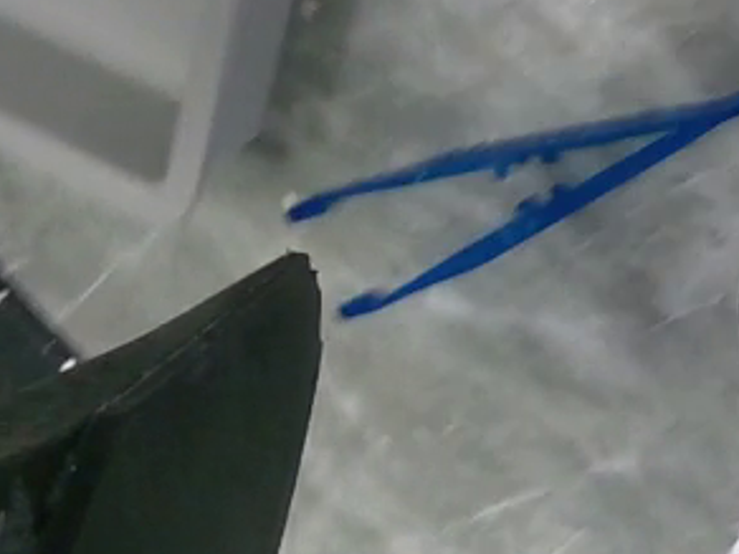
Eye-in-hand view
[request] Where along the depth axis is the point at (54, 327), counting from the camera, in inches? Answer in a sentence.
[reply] Relative to the camera, the point at (54, 327) sits at a depth of 10.9 in.
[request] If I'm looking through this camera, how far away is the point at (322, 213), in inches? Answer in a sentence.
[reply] The point at (322, 213) sits 8.9 in from the camera.
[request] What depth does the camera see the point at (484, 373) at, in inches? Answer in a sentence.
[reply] The depth of the point at (484, 373) is 8.9 in.
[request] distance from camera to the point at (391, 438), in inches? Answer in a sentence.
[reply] The range from the camera to the point at (391, 438) is 9.6 in.
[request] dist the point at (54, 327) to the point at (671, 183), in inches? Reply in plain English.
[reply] Straight-line distance, the point at (54, 327) to the point at (671, 183): 6.6 in.
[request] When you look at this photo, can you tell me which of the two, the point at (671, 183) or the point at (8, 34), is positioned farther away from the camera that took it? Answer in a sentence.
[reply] From the camera's viewpoint, the farther of the point at (671, 183) and the point at (8, 34) is the point at (8, 34).
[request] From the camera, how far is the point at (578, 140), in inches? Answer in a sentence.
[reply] The point at (578, 140) lies at roughly 7.6 in from the camera.
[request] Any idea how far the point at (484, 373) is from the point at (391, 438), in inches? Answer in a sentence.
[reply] The distance from the point at (484, 373) to the point at (391, 438) is 1.3 in.
